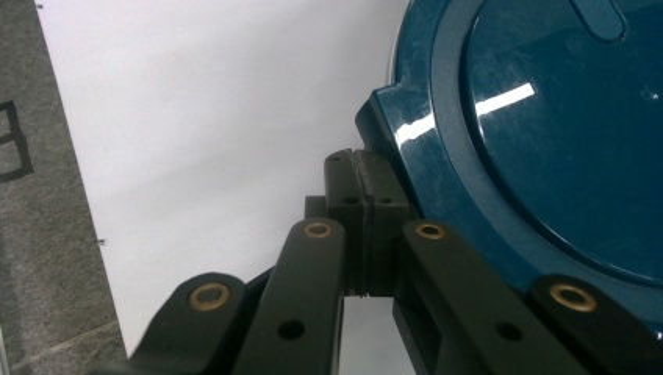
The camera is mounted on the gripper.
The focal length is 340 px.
Going by depth from the camera, is pixel (286, 291) the nearer one relative to pixel (91, 71)? Return a boolean.
Answer:
True
The blue lid near (548, 141) — depth, in cm? Digits only.
Answer:
10.6
Which has more distance from the camera: pixel (235, 91) or pixel (369, 196)?
Answer:
pixel (235, 91)
